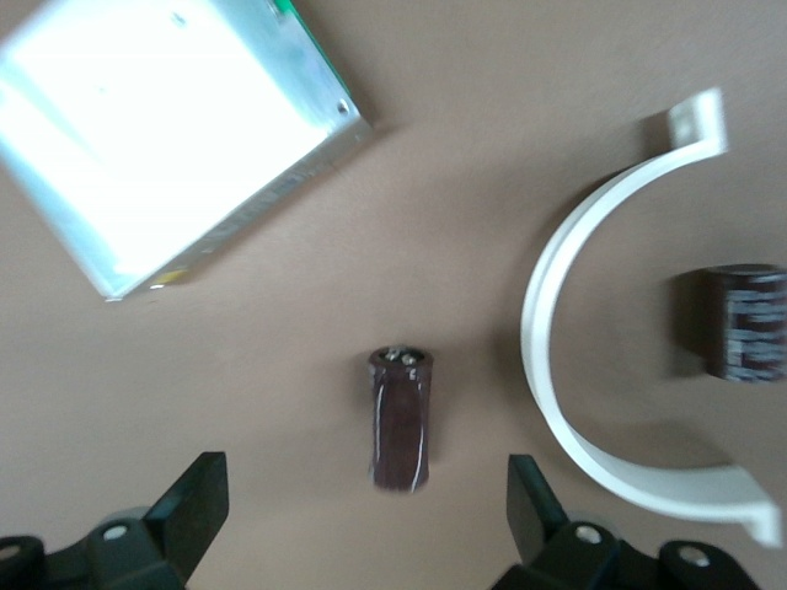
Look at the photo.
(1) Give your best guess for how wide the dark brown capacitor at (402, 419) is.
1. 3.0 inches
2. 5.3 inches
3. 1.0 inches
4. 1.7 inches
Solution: 3
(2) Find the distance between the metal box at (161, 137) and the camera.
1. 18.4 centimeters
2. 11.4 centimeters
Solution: 1
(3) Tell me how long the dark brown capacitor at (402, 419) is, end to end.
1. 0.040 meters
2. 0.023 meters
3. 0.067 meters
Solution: 3
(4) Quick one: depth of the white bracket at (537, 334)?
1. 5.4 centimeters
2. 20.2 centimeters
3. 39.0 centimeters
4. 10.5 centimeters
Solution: 2
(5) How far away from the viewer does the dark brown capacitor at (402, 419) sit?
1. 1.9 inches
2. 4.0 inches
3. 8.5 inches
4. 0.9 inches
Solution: 3
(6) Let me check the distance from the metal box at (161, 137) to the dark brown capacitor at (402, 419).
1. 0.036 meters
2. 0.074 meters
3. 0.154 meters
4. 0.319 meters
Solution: 3
